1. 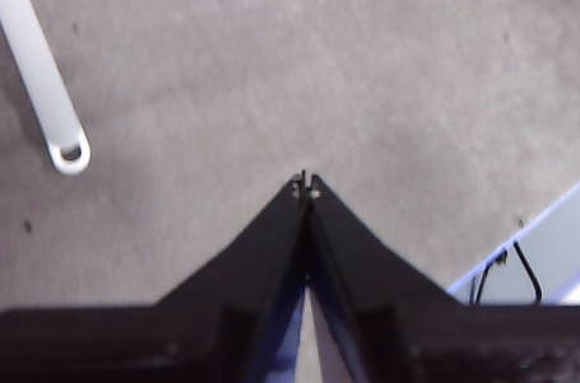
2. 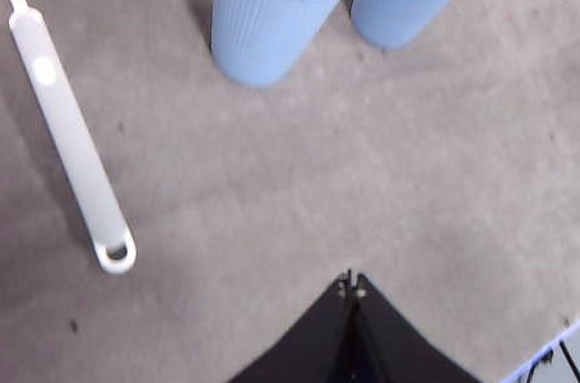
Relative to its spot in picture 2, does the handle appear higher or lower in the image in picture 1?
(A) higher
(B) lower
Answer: (A)
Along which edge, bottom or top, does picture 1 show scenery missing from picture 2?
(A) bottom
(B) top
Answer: (A)
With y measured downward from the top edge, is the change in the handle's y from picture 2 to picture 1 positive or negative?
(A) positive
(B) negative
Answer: (B)
